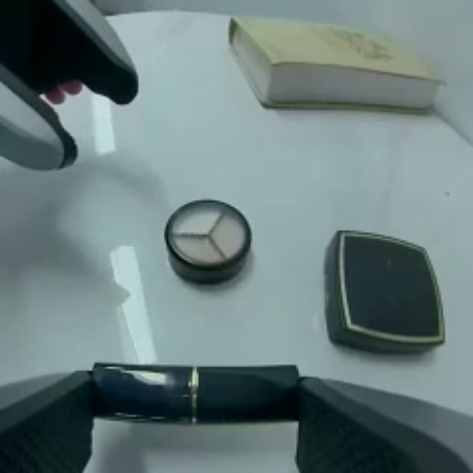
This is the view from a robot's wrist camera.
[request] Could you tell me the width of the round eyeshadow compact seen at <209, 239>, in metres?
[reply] 0.046
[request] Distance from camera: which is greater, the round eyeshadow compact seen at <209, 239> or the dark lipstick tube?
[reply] round eyeshadow compact
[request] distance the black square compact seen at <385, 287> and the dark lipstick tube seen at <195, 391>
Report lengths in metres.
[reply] 0.122
